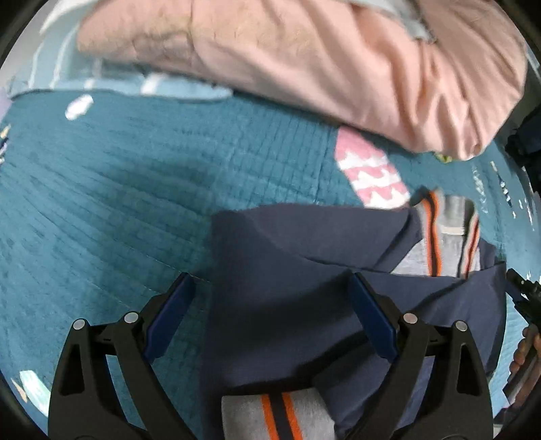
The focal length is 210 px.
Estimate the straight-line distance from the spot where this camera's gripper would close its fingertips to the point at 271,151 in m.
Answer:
0.08

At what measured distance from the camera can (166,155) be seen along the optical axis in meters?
0.12

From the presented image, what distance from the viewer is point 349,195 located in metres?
0.14

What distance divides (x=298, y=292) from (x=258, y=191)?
0.06m

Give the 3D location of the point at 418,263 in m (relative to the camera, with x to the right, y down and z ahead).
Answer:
(0.116, 0.035, 0.132)

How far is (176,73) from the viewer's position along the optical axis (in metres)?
0.14

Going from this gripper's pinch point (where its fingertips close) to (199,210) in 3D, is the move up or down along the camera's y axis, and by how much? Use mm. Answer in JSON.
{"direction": "up", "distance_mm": 40}

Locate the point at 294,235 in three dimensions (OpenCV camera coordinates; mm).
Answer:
(14, 10, 121)

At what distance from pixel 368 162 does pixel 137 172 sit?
172mm

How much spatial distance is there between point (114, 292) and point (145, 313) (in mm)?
48

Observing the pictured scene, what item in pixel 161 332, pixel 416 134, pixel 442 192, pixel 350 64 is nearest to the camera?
pixel 161 332

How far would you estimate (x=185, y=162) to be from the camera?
0.12 meters

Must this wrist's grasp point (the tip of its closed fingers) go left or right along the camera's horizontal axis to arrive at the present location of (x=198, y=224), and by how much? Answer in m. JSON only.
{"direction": "left", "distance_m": 0.041}

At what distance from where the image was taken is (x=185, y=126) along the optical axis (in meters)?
0.13

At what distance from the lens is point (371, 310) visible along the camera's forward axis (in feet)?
0.26

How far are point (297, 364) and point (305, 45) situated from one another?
7.38 inches

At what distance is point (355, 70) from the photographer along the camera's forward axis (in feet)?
0.31

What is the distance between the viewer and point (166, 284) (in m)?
0.10

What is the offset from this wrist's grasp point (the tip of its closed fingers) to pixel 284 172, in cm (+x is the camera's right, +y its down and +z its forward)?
(0.9, -6.5, 0.4)

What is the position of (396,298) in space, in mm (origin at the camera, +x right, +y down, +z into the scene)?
(88, 55, 120)

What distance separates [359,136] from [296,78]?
78mm

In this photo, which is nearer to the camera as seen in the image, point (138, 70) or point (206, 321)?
point (206, 321)

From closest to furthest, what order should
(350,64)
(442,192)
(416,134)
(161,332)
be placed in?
(161,332)
(350,64)
(416,134)
(442,192)

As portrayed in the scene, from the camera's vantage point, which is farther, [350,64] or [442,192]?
[442,192]

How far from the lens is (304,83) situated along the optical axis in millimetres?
113

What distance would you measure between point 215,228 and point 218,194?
0.83 inches

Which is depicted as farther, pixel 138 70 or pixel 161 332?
pixel 138 70
